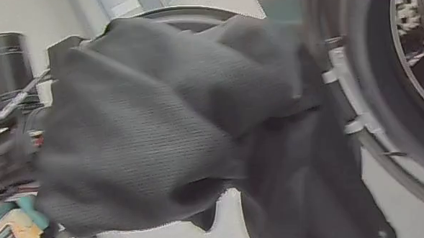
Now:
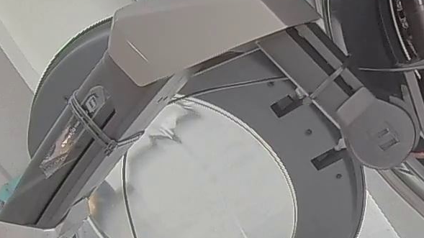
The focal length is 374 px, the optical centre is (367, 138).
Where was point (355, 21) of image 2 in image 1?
[371, 23]
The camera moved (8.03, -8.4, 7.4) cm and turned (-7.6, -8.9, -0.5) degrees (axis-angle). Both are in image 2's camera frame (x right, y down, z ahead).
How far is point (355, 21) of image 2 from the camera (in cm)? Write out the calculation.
Same point in image 1: (371, 23)
Lens distortion: small
Corrected for the turn = (371, 23) rotated by (7.6, 8.9, 0.5) degrees = (433, -36)
Disparity in x = 433 − 355 = 78 px
Pixels from centre = 433 − 367 = 66 px
Depth = (focal length × move right − pixels from centre × move ahead) ÷ disparity = (374 × 8.03 − 66 × 7.4) ÷ 78 = (3003.22 − 488.4) ÷ 78 = 2514.82 ÷ 78 = 32.2 cm
